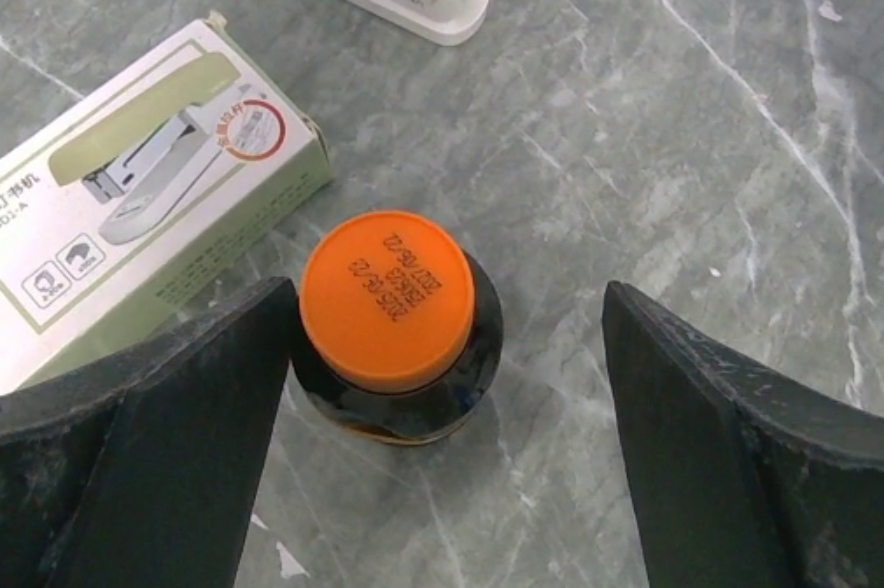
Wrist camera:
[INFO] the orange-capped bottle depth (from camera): 10 centimetres
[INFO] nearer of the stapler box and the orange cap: the orange cap
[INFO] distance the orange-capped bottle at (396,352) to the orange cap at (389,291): 1 centimetre
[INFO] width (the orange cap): 3 centimetres
